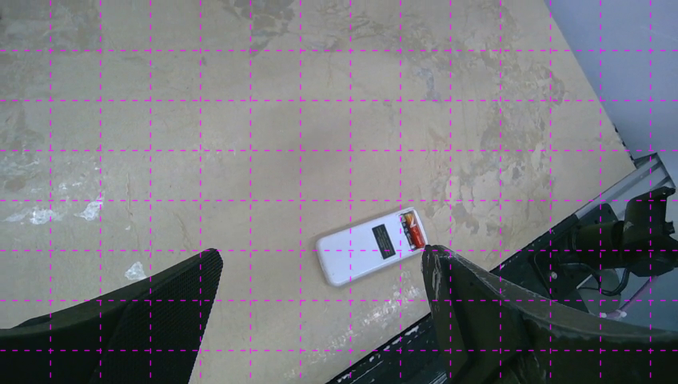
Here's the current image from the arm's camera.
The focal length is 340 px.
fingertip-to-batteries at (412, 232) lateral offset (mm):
right by 90
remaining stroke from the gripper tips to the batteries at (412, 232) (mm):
157
